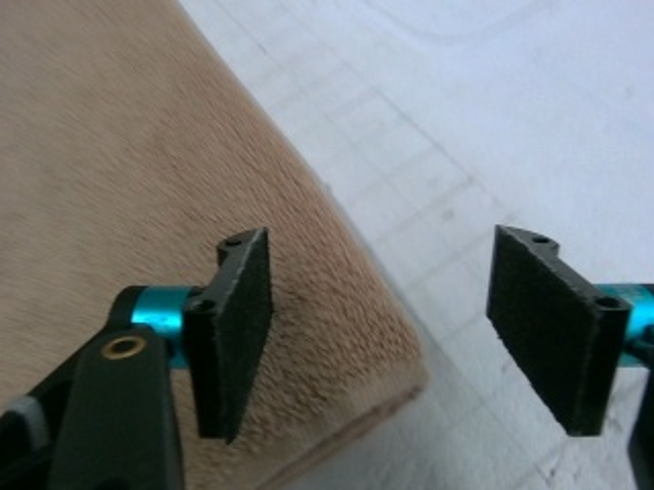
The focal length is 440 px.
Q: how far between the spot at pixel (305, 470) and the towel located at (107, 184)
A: About 12.7 centimetres
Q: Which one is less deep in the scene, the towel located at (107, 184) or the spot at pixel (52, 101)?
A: The towel located at (107, 184)
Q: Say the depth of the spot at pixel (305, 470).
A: About 9.7 centimetres
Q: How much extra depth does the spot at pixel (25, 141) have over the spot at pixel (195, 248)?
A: About 4.8 centimetres
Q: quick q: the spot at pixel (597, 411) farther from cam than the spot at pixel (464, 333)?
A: No
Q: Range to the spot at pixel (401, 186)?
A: About 15.8 centimetres
